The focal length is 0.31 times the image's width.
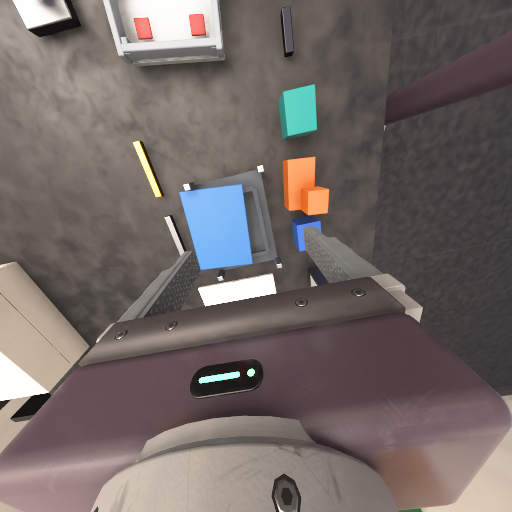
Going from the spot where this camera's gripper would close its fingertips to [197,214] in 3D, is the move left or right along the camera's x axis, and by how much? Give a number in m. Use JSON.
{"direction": "left", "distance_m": 0.110}

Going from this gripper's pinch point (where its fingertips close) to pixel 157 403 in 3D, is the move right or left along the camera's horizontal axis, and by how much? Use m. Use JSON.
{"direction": "left", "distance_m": 0.018}

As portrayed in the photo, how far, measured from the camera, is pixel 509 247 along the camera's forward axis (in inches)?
52.27

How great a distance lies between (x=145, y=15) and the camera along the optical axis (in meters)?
0.267

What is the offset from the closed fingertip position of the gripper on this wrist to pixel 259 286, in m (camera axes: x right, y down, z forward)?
(0.015, 0.087, 0.298)

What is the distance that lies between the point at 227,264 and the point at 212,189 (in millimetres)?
161

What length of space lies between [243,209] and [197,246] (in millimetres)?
127

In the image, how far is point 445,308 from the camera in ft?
5.112

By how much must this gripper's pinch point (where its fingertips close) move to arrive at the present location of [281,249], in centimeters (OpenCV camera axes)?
(6.9, -1.0, 26.4)

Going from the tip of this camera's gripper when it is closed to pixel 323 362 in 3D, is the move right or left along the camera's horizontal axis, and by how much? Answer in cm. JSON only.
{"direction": "right", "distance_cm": 2.3}

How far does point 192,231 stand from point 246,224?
4.41 inches

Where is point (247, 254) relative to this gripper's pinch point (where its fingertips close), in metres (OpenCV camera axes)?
(-0.013, 0.003, 0.218)

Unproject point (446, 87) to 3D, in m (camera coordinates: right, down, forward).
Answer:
(0.485, -0.429, 0.466)

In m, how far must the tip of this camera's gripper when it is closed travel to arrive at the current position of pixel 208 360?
0.138

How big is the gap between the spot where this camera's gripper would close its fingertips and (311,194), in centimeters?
17.7

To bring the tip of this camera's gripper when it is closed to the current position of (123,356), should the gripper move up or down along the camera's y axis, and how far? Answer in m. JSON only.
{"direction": "down", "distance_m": 0.040}

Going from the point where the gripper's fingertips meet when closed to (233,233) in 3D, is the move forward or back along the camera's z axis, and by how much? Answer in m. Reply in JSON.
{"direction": "forward", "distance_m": 0.196}

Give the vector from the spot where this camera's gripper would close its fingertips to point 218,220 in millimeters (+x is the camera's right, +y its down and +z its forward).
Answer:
(-69, -65, 183)

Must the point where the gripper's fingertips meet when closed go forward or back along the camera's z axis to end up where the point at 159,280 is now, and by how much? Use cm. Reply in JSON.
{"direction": "back", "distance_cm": 5.2}

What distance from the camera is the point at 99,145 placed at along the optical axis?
343 millimetres
